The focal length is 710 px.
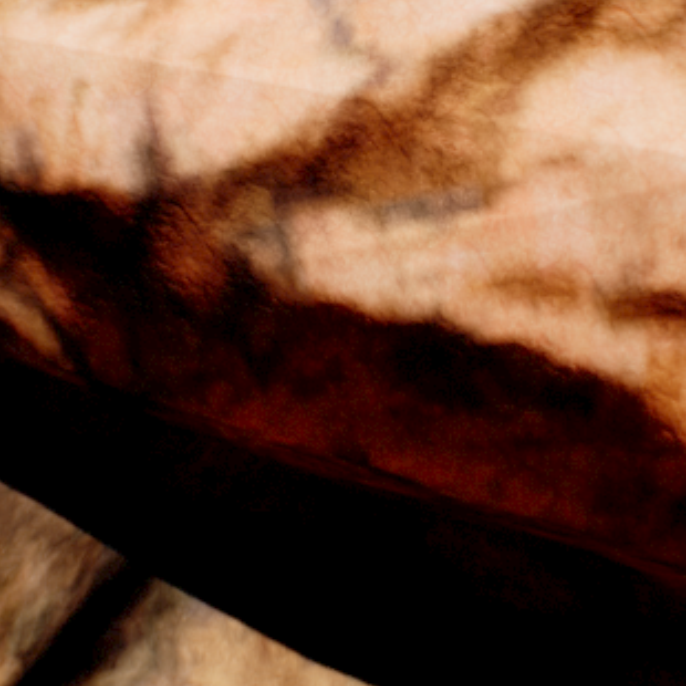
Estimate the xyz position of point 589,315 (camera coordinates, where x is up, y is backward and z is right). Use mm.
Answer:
(97, -2206, 786)

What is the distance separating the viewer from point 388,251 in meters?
2.32

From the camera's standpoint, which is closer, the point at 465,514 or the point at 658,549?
the point at 658,549

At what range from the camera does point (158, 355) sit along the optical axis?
9.44 ft

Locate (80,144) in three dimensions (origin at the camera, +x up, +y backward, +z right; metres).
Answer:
(0.74, -2.58, -0.95)

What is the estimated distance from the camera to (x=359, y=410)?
2.70 m

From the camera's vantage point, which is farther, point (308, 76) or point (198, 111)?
point (198, 111)

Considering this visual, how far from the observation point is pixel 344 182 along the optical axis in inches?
89.3

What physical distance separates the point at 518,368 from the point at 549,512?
612 millimetres

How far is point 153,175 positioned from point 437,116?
1.06m

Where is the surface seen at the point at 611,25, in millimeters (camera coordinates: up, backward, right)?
(1001, -2051, 849)

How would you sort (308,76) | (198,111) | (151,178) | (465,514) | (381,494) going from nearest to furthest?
(308,76)
(198,111)
(151,178)
(465,514)
(381,494)

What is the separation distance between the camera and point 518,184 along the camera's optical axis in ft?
6.79

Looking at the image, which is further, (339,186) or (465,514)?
(465,514)

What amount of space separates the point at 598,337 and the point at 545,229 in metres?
0.41

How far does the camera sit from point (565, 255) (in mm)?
2128

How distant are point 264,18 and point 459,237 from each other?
3.32 feet

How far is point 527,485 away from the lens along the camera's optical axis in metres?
2.63

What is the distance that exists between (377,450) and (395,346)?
474mm

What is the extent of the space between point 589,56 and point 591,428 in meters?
1.23

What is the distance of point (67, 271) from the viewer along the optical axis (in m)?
2.83

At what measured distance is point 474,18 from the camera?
2154 millimetres

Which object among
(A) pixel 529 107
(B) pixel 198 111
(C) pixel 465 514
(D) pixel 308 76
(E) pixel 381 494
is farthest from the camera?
(E) pixel 381 494
